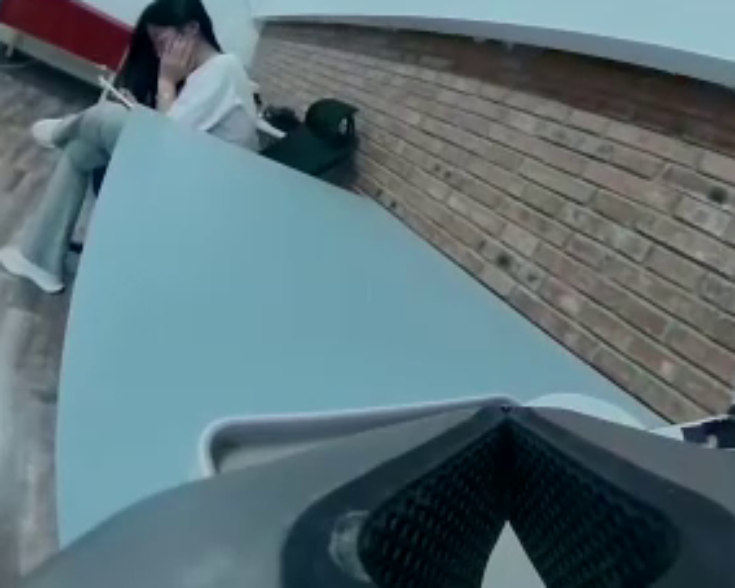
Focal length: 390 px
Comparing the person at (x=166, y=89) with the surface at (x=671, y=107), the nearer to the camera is the surface at (x=671, y=107).
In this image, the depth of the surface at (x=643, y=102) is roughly sixty-eight centimetres.
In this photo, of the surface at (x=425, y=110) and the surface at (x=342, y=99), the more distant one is the surface at (x=342, y=99).
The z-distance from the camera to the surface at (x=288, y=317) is forty-three centimetres.
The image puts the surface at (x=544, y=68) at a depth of ninety-one centimetres.
